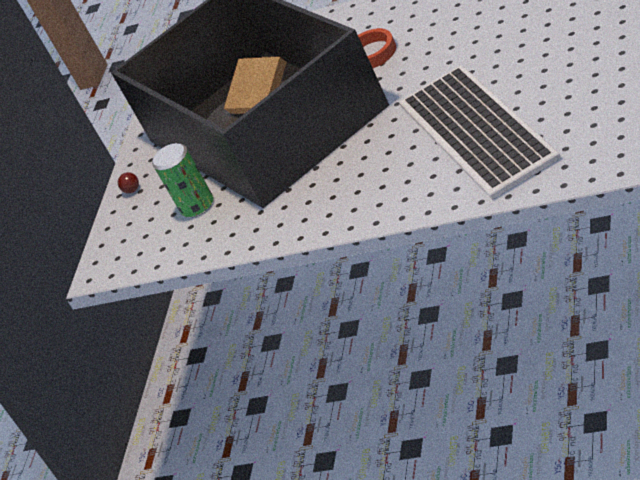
Say the depth of the ball @ (128, 182). I need it in metres. Leave out the unit.
2.93

Depth estimate for the box @ (253, 82), please. I need it in metres. Leave out the unit.
2.92

Distance from camera to the point at (183, 26): does it exceed 1.3 metres?
Yes.

Depth of the keyboard @ (479, 132) from the viewer (metres)? Leave out the unit.
2.65

